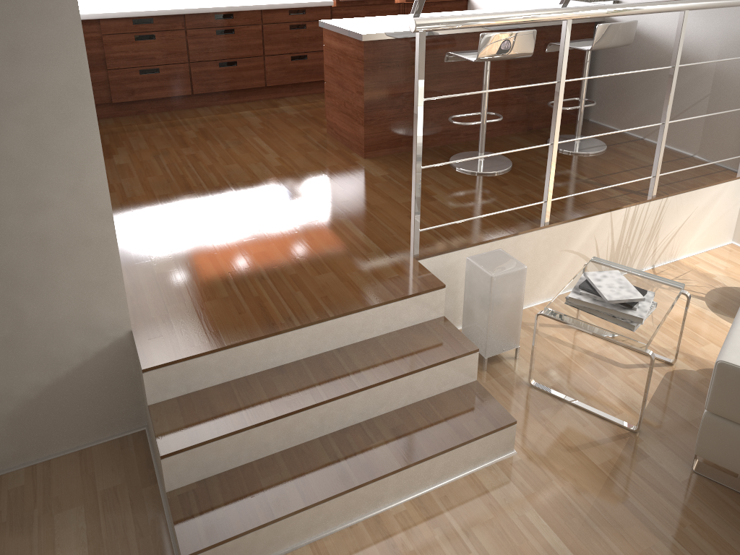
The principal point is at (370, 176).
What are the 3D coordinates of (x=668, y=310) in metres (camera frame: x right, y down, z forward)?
(1.19, 0.54, 2.53)

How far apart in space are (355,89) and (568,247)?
1.61 meters

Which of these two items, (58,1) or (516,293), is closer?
(58,1)

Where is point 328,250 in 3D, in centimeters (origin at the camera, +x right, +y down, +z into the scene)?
(-19, 34, 290)

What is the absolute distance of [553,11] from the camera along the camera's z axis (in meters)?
2.73

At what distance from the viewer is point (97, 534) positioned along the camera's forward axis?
2048mm

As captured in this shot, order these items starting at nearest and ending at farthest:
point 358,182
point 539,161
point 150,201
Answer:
point 150,201, point 358,182, point 539,161

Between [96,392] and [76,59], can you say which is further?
[96,392]

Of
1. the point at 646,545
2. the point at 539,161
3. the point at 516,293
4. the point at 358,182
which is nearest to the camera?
the point at 646,545

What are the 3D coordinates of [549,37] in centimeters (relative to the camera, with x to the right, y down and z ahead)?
(125, -97, 440)

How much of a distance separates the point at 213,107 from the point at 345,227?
2.53 meters

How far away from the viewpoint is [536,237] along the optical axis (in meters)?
3.14

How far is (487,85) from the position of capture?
377 centimetres

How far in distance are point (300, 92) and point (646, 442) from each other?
3966 millimetres

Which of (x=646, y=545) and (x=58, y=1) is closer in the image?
(x=58, y=1)

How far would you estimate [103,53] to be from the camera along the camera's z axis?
473cm

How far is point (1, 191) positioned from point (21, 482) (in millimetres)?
1071

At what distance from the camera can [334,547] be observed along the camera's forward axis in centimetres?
200

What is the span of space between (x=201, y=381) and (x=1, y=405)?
692 millimetres

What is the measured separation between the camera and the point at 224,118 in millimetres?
4913

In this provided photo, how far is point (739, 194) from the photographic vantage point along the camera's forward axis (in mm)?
3814

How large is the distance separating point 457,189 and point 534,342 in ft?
3.73

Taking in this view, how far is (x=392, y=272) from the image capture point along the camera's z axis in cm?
271
